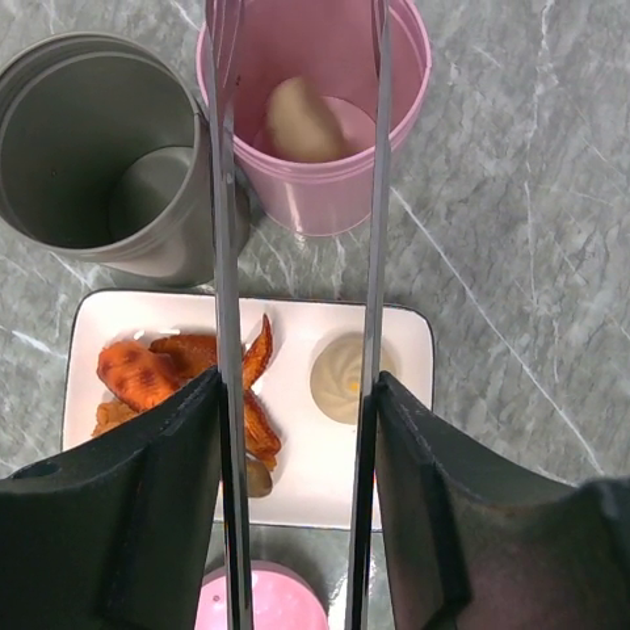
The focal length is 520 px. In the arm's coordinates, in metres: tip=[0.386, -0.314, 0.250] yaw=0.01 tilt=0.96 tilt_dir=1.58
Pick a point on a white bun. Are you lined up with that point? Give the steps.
White bun: pixel (347, 374)
Going straight down, the gripper lands at: (316, 367)
Gap right in the picture ≈ 0.021 m
Gap up in the picture ≈ -0.004 m
Picture right, in the arm's axes = (cos(yaw), sin(yaw)) = (cos(0.01), sin(0.01)) = (1.000, 0.010)
Picture up, in the arm's axes = (-sin(yaw), cos(yaw)) = (-0.010, 1.000)
Move = gap right · picture right + gap up · picture up = 0.021 · (1.000, 0.010) + (-0.004) · (-0.010, 1.000) = (0.021, -0.004) m
New position = tip + move = (0.386, -0.314) + (0.021, -0.004) = (0.407, -0.318) m
Length of the move = √(0.021² + (-0.004)²) = 0.021 m
Lined up (within 0.02 m)? 0.021 ≥ 0.02, so no
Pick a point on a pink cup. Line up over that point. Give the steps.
Pink cup: pixel (284, 197)
Going straight down, the gripper lands at: (316, 367)
Gap right in the picture ≈ -0.017 m
Gap up in the picture ≈ 0.096 m
Picture right, in the arm's axes = (cos(yaw), sin(yaw)) = (cos(0.01), sin(0.01)) = (1.000, 0.010)
Picture up, in the arm's axes = (-sin(yaw), cos(yaw)) = (-0.010, 1.000)
Move = gap right · picture right + gap up · picture up = -0.017 · (1.000, 0.010) + 0.096 · (-0.010, 1.000) = (-0.018, 0.096) m
New position = tip + move = (0.386, -0.314) + (-0.018, 0.096) = (0.368, -0.218) m
Length of the move = √((-0.018)² + 0.096²) = 0.098 m
Already lined up (within 0.02 m)? 0.098 ≥ 0.02, so no
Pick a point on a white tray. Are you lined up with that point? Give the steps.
White tray: pixel (297, 466)
Going straight down, the gripper lands at: (316, 367)
Gap right in the picture ≈ -0.013 m
Gap up in the picture ≈ -0.071 m
Picture right, in the arm's axes = (cos(yaw), sin(yaw)) = (cos(0.01), sin(0.01)) = (1.000, 0.010)
Picture up, in the arm's axes = (-sin(yaw), cos(yaw)) = (-0.010, 1.000)
Move = gap right · picture right + gap up · picture up = -0.013 · (1.000, 0.010) + (-0.071) · (-0.010, 1.000) = (-0.012, -0.071) m
New position = tip + move = (0.386, -0.314) + (-0.012, -0.071) = (0.374, -0.385) m
Length of the move = √((-0.012)² + (-0.071)²) = 0.072 m
Lined up (within 0.02 m)? 0.072 ≥ 0.02, so no
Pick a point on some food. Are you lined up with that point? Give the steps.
Food: pixel (166, 374)
Going straight down, the gripper lands at: (316, 367)
Gap right in the picture ≈ -0.097 m
Gap up in the picture ≈ -0.005 m
Picture right, in the arm's axes = (cos(yaw), sin(yaw)) = (cos(0.01), sin(0.01)) = (1.000, 0.010)
Picture up, in the arm's axes = (-sin(yaw), cos(yaw)) = (-0.010, 1.000)
Move = gap right · picture right + gap up · picture up = -0.097 · (1.000, 0.010) + (-0.005) · (-0.010, 1.000) = (-0.097, -0.006) m
New position = tip + move = (0.386, -0.314) + (-0.097, -0.006) = (0.289, -0.320) m
Length of the move = √((-0.097)² + (-0.006)²) = 0.097 m
Lined up (within 0.02 m)? 0.097 ≥ 0.02, so no
